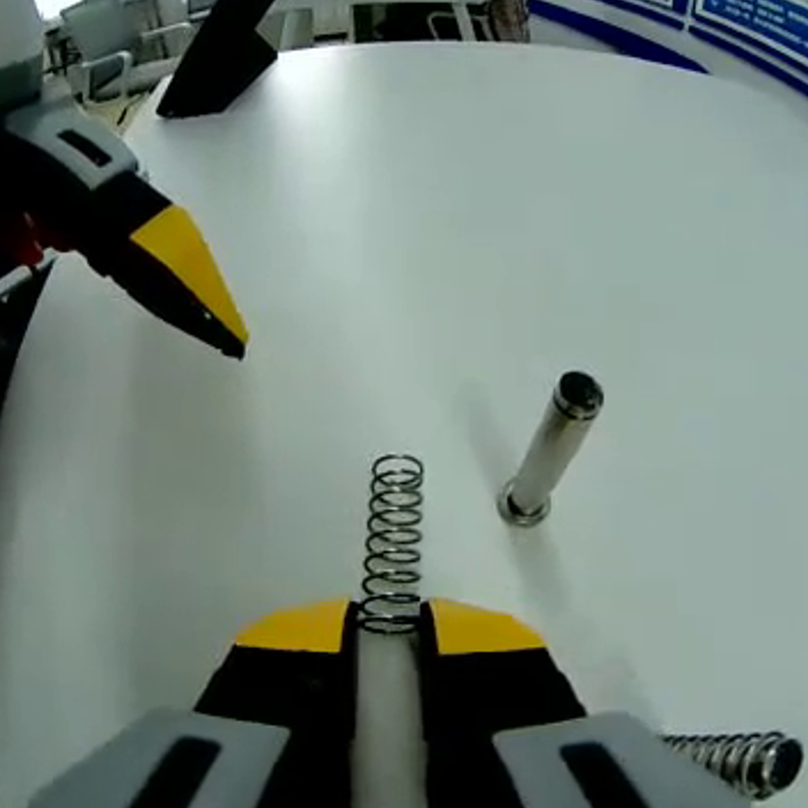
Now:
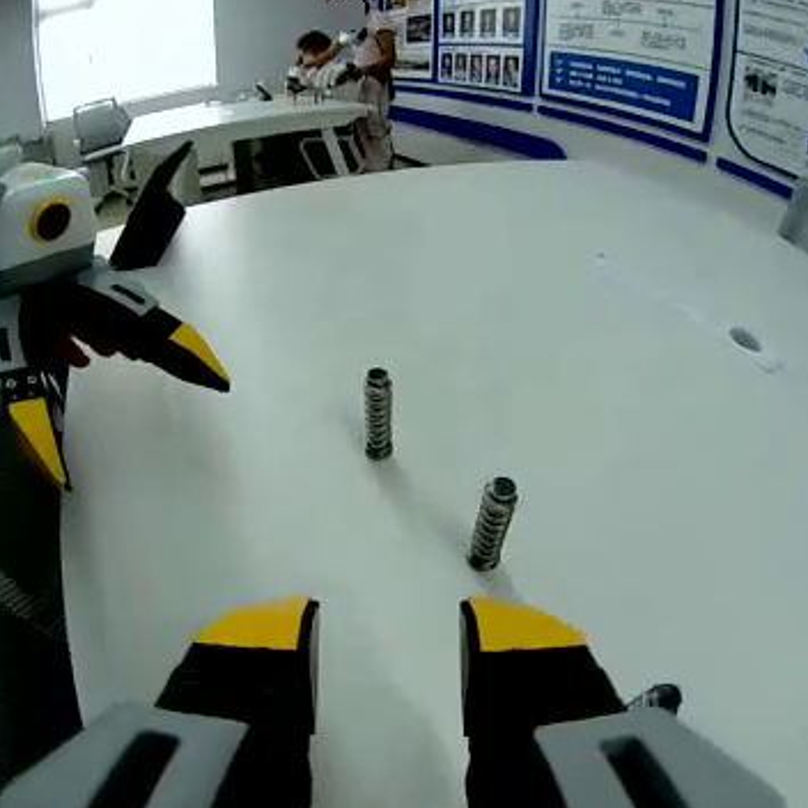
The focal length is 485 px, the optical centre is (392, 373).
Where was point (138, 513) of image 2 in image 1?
[71, 550]
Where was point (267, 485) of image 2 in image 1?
[296, 554]
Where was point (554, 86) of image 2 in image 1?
[709, 8]
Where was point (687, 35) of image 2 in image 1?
out of view
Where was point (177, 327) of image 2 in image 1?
[158, 212]
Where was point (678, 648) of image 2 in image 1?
out of view
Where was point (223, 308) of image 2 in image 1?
[293, 178]
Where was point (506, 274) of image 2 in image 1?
[711, 203]
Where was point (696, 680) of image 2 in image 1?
out of view
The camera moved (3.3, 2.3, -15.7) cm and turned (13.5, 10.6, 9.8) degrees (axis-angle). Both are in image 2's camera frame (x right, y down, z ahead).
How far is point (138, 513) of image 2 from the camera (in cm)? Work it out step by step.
Match in image 1: (71, 550)
Lens distortion: too large to triangulate
Depth ≈ 24.6 cm
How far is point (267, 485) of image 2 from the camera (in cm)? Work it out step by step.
Match in image 1: (296, 554)
Lens distortion: too large to triangulate
Depth ≈ 26.8 cm
